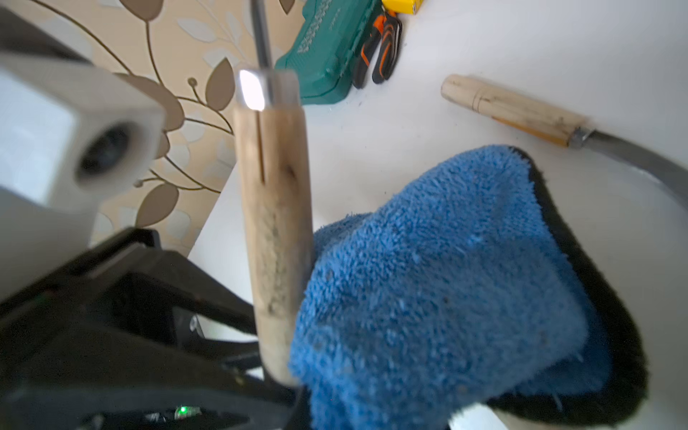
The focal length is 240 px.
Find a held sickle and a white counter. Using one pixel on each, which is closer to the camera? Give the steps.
Held sickle: pixel (273, 223), depth ≈ 7.8 cm
White counter: pixel (521, 45), depth ≈ 24.6 cm
Comparison: 7.8 < 24.6
Closer: held sickle
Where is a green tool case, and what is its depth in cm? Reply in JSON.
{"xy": [327, 48], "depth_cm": 36.7}
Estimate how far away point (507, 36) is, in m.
0.26
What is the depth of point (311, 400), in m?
0.06
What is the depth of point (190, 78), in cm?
52.3
